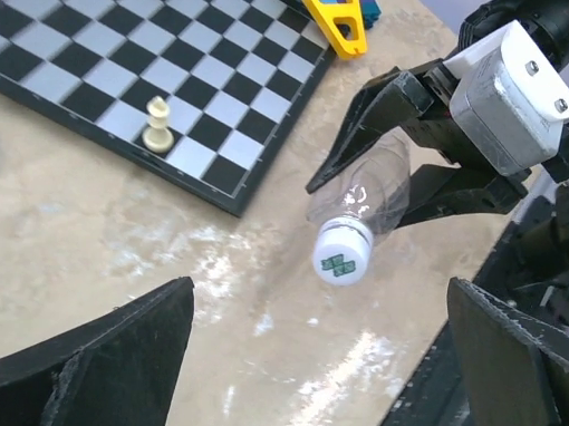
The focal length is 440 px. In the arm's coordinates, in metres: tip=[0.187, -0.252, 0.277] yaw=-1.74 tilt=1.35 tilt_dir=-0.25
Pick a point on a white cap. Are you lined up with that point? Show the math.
White cap: at (344, 242)
Where the gripper would land if lowered straight down: (231, 386)
Error right in the picture ≈ 0.028 m
Error up in the picture ≈ 0.044 m
Picture right, in the arm's axes = (cos(yaw), sin(yaw)) = (cos(-1.74), sin(-1.74)) = (-0.168, -0.986)
Picture up, in the arm's axes = (-sin(yaw), cos(yaw)) = (0.986, -0.168)
Move = error right * picture right + error up * picture up = 0.028 * (-0.168, -0.986) + 0.044 * (0.986, -0.168) = (0.039, -0.035) m
Goal = tip + move = (0.187, -0.252) + (0.039, -0.035) = (0.226, -0.287) m
Length of the move = sqrt(0.039^2 + (-0.035)^2) = 0.052 m
Lined up (within 0.02 m)? 0.052 >= 0.02, so no
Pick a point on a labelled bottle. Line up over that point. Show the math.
Labelled bottle: at (362, 205)
Where the gripper would land if lowered straight down: (231, 386)
Error right in the picture ≈ 0.042 m
Error up in the picture ≈ 0.074 m
Picture right, in the arm's axes = (cos(yaw), sin(yaw)) = (cos(-1.74), sin(-1.74)) = (-0.168, -0.986)
Picture up, in the arm's axes = (-sin(yaw), cos(yaw)) = (0.986, -0.168)
Move = error right * picture right + error up * picture up = 0.042 * (-0.168, -0.986) + 0.074 * (0.986, -0.168) = (0.066, -0.054) m
Goal = tip + move = (0.187, -0.252) + (0.066, -0.054) = (0.253, -0.306) m
Length of the move = sqrt(0.066^2 + (-0.054)^2) = 0.085 m
Lined up already (within 0.02 m)? 0.085 >= 0.02, so no
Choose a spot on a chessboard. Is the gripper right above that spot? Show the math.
Chessboard: at (84, 41)
Where the gripper would land if lowered straight down: (231, 386)
Error right in the picture ≈ -0.185 m
Error up in the picture ≈ 0.309 m
Picture right, in the arm's axes = (cos(yaw), sin(yaw)) = (cos(-1.74), sin(-1.74)) = (-0.168, -0.986)
Picture up, in the arm's axes = (-sin(yaw), cos(yaw)) = (0.986, -0.168)
Move = error right * picture right + error up * picture up = -0.185 * (-0.168, -0.986) + 0.309 * (0.986, -0.168) = (0.336, 0.130) m
Goal = tip + move = (0.187, -0.252) + (0.336, 0.130) = (0.523, -0.122) m
Length of the move = sqrt(0.336^2 + 0.130^2) = 0.360 m
Lined up (within 0.02 m)? 0.360 >= 0.02, so no
